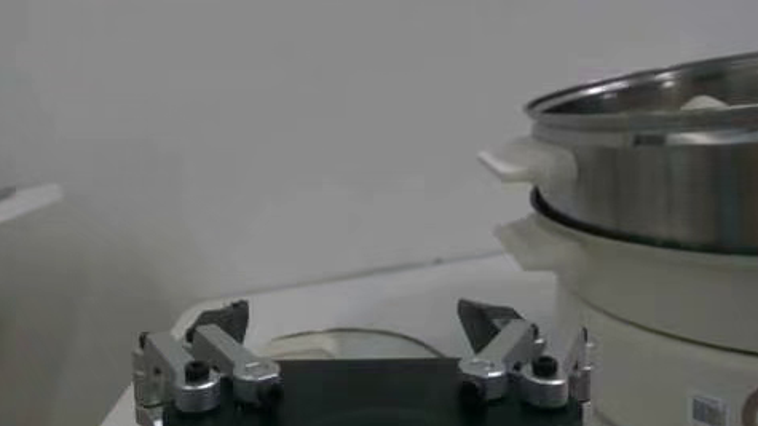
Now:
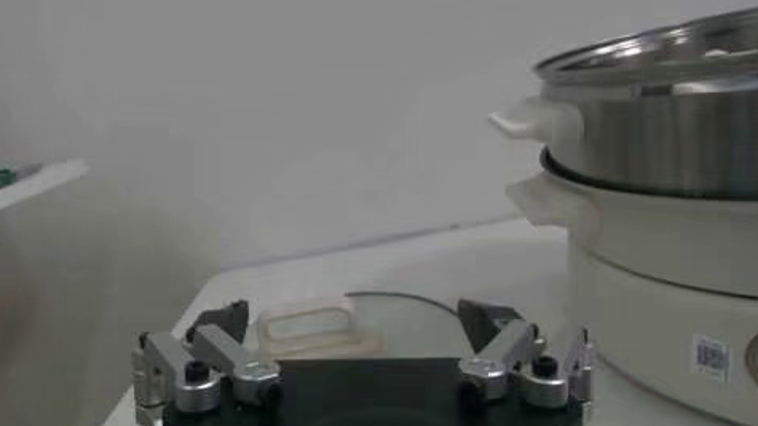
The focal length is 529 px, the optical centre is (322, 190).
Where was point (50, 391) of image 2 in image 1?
[13, 424]
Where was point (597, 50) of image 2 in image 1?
[587, 90]
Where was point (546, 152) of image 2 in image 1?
[536, 193]
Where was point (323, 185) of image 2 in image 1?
[306, 216]
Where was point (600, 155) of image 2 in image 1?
[593, 201]
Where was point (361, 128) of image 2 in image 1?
[346, 159]
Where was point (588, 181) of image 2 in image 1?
[579, 225]
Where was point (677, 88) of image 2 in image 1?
[670, 138]
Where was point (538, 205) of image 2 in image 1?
[527, 247]
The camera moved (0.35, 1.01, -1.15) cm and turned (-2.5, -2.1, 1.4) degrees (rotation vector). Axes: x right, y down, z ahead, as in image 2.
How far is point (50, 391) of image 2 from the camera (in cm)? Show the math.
In image 1: (13, 424)
Lens distortion: small
Corrected for the turn = (13, 424) rotated by (2.5, 2.1, -1.4) degrees = (49, 399)
Shift in y = 399 - 391 = 8 px, too small to triangulate
Depth by eye ≈ 89.5 cm
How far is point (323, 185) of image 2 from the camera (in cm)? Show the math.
In image 1: (306, 216)
Lens distortion: small
Corrected for the turn = (306, 216) rotated by (2.5, 2.1, -1.4) degrees = (326, 193)
Shift in y = 193 - 185 = 8 px, too small to triangulate
Depth by eye ≈ 73.7 cm
